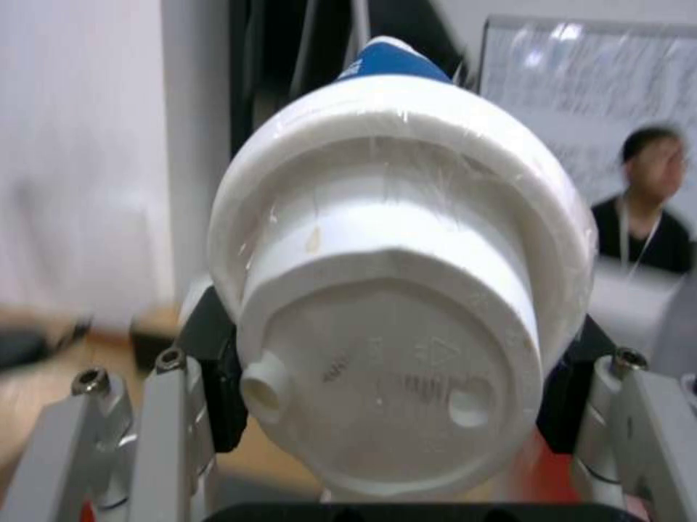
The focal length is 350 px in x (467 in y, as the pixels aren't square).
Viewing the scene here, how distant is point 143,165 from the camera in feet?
2.31

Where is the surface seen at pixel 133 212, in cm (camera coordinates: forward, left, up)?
(71.5, 44.5, 7.4)

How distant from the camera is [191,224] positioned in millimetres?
809

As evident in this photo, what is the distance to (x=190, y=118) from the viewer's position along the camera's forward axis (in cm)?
77.7

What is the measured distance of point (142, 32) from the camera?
0.64 m

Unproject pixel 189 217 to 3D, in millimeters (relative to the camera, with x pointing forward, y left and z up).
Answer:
(798, 368, 73)

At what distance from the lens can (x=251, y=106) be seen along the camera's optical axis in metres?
0.80

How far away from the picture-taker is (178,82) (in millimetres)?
731

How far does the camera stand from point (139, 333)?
73.9 cm

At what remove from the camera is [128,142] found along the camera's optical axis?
0.69 m

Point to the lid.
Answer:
(393,320)
